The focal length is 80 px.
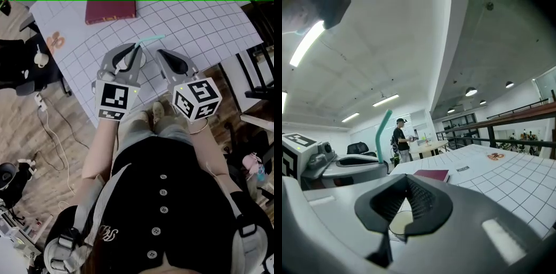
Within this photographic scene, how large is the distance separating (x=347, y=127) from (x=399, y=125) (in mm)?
4797

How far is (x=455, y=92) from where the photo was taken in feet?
15.010

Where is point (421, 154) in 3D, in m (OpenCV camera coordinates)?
(0.061, 0.411, 1.898)

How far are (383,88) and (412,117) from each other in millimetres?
2089

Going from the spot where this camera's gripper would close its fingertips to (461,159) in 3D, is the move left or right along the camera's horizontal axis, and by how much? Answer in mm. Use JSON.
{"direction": "right", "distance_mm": 377}

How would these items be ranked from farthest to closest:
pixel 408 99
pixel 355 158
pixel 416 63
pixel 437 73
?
pixel 408 99 → pixel 416 63 → pixel 437 73 → pixel 355 158

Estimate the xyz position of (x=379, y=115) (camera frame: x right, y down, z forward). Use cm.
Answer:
(-220.7, -124.1, 413.9)

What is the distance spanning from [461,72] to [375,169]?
432.5 cm

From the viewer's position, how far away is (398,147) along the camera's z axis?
6.517 ft

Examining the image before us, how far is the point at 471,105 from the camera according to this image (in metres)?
5.212

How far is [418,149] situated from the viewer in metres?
1.794

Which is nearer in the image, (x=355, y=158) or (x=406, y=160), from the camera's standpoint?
(x=355, y=158)

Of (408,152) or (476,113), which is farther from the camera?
(476,113)

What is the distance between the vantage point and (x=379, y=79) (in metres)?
2.625

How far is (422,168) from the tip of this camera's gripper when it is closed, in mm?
613

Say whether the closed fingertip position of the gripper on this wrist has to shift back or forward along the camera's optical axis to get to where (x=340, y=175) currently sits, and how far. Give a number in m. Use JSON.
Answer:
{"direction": "back", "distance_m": 0.032}

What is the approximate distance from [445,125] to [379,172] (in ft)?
21.075

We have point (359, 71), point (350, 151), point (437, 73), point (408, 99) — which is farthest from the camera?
point (408, 99)

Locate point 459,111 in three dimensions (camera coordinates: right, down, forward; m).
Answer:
(3.009, -1.817, 5.554)

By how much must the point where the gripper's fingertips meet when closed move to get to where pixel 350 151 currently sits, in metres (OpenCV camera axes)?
(-0.957, 0.172, 0.813)

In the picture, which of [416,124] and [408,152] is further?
[416,124]

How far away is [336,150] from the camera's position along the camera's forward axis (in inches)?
126.22

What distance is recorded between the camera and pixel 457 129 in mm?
1691

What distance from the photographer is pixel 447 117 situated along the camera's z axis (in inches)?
231.83

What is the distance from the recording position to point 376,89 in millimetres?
3077

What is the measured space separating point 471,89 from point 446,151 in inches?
100.76

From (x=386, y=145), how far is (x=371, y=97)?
269.3 cm
